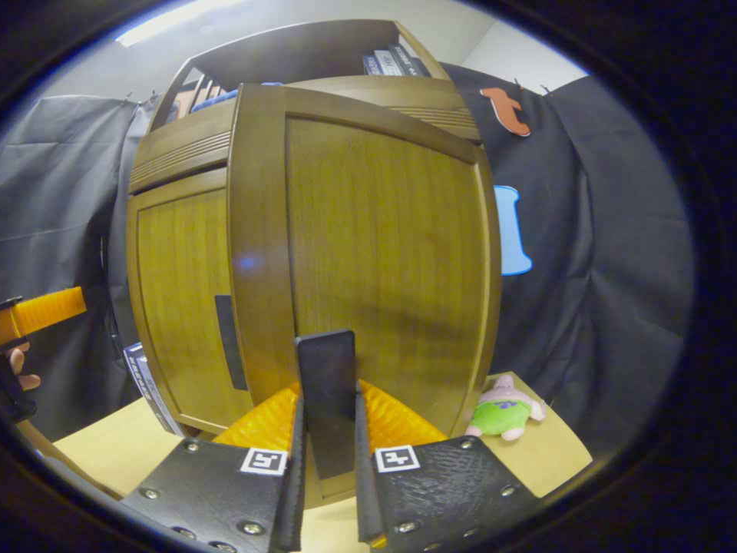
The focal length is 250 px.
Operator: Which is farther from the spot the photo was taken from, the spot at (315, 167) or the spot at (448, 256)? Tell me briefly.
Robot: The spot at (448, 256).
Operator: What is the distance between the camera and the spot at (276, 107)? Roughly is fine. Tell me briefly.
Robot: I'd say 0.12 meters.
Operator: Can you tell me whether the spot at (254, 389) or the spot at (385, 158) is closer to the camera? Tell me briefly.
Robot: It's the spot at (254, 389).
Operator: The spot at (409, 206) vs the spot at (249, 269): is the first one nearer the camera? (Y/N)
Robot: N
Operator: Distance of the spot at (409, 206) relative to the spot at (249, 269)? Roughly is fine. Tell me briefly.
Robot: 0.12 meters
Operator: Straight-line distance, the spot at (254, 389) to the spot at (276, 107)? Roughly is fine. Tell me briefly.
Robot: Around 0.21 meters.
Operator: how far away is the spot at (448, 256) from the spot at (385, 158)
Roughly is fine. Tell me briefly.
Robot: That's roughly 0.10 meters.
